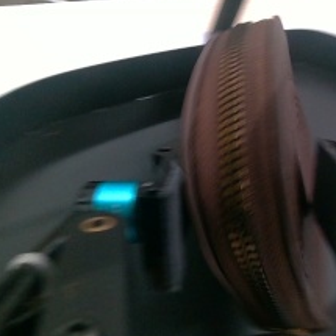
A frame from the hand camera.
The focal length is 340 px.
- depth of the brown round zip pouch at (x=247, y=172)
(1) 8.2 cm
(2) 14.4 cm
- (1)
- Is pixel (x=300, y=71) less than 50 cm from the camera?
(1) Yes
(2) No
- (1)
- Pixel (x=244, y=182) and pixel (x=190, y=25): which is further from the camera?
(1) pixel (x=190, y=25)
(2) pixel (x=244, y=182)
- (1)
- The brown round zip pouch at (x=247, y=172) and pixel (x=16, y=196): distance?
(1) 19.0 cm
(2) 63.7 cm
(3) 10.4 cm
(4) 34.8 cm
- (3)
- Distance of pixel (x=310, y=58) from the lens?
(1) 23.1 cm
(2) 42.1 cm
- (1)
